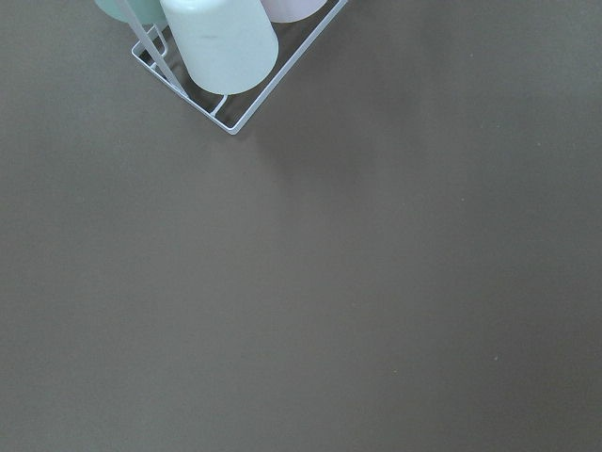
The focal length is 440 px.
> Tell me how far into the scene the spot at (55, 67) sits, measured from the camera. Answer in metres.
0.439
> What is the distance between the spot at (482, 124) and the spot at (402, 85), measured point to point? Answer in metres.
0.085
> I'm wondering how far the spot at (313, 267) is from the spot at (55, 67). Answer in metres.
0.328
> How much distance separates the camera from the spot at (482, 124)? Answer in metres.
0.418
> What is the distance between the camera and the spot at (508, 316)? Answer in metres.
0.393
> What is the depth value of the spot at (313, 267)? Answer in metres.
0.404
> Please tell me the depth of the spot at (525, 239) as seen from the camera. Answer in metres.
0.402
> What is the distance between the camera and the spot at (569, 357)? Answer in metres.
0.387
